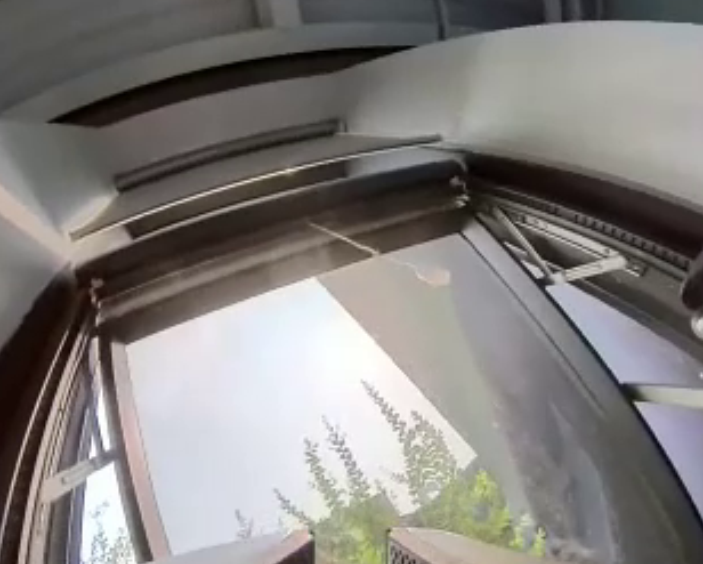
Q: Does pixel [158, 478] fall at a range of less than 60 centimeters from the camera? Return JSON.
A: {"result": true}
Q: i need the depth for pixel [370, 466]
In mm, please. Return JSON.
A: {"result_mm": 379}
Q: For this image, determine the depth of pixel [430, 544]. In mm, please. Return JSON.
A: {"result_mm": 73}
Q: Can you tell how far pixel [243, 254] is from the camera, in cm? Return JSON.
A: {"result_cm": 51.7}
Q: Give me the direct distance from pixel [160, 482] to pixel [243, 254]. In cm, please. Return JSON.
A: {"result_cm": 33.7}
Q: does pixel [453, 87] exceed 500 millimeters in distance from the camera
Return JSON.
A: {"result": true}
